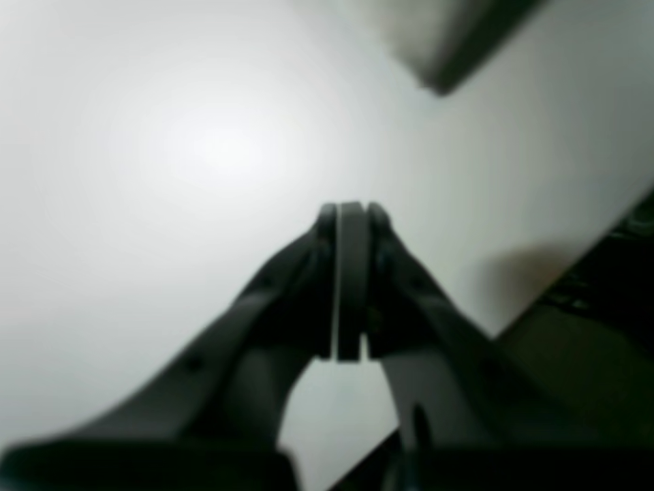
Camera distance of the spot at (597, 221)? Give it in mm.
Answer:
182 mm.
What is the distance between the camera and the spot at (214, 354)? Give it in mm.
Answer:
65 mm.
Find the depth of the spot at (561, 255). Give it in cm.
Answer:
18.7 cm.
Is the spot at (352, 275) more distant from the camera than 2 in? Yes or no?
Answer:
Yes.
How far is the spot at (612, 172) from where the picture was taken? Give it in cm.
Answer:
18.1 cm.
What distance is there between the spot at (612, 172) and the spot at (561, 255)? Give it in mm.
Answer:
48 mm.
